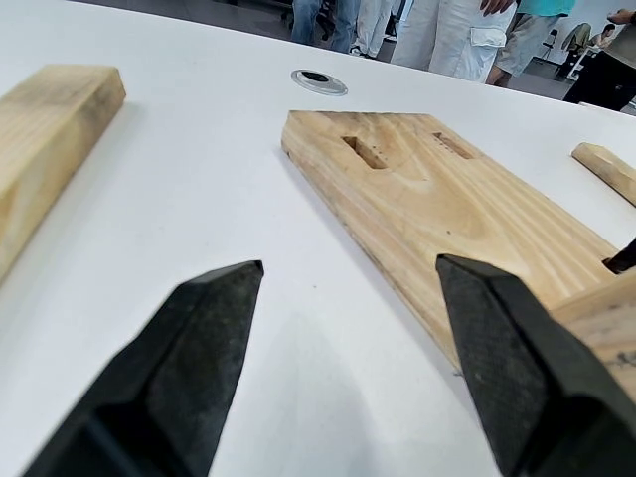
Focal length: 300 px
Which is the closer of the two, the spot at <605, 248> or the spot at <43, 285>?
The spot at <43, 285>
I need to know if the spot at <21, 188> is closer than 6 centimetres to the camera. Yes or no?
No
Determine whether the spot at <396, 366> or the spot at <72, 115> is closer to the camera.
The spot at <396, 366>
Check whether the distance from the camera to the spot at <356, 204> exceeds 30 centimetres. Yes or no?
No
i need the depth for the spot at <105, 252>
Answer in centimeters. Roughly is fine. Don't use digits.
Fourteen centimetres
